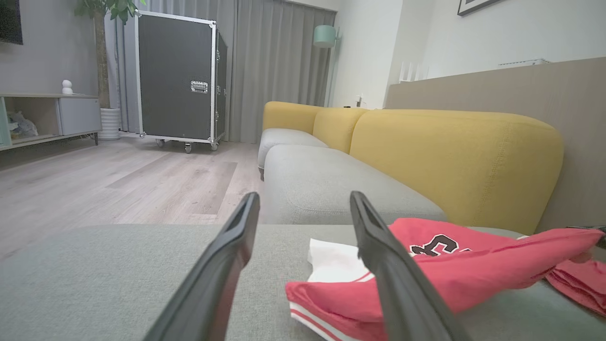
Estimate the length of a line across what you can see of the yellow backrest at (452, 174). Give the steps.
Physical size ≈ 40.3 cm
Edges: (447, 216), (462, 111)
Apparent size = √((462 - 447)² + (216 - 111)²) = 106 px
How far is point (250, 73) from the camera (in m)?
3.329
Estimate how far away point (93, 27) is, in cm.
245.5
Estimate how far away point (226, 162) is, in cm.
229.9
